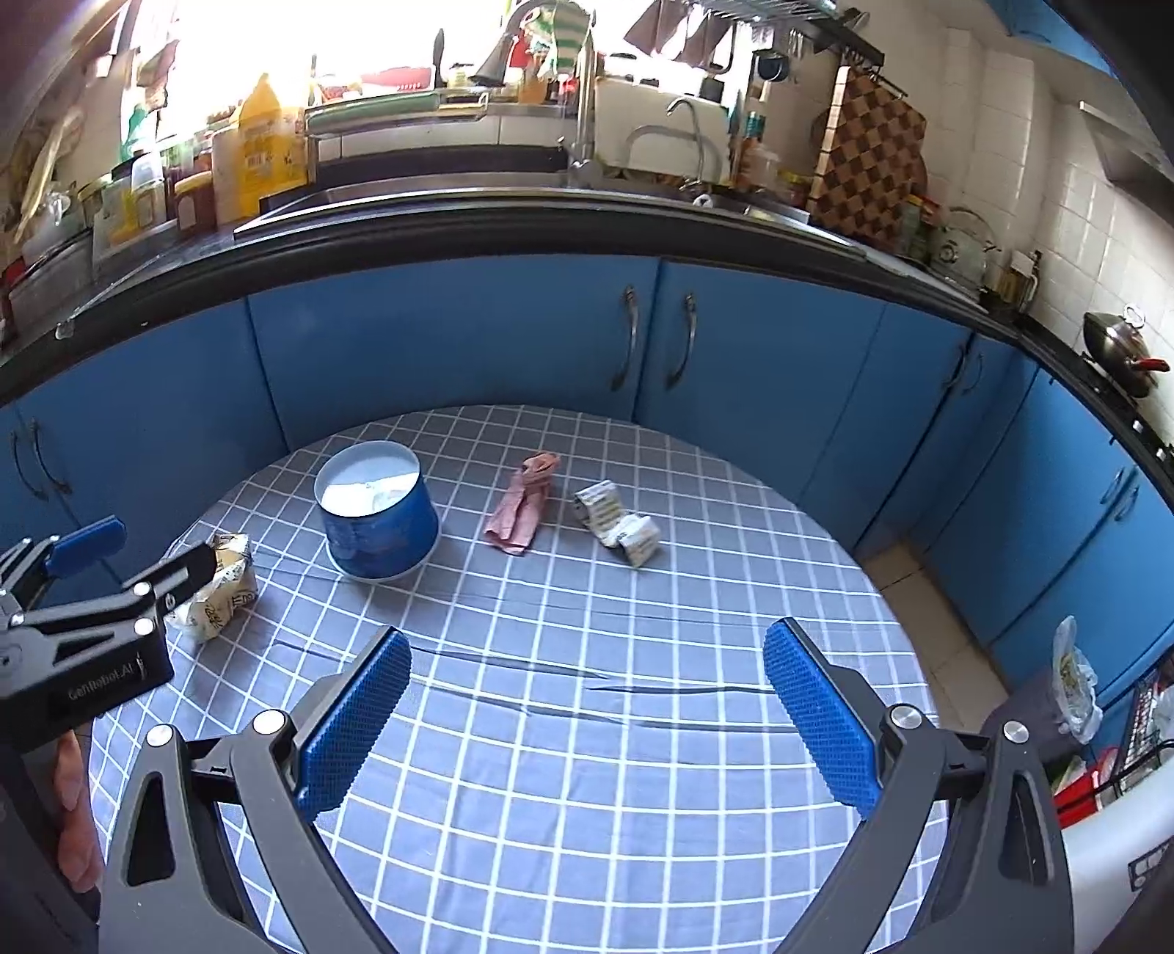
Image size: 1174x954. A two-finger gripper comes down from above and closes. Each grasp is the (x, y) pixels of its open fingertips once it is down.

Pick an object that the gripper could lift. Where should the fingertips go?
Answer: [[564, 514], [666, 542]]

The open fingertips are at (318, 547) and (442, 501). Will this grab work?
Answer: Yes

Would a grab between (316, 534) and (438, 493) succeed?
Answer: Yes

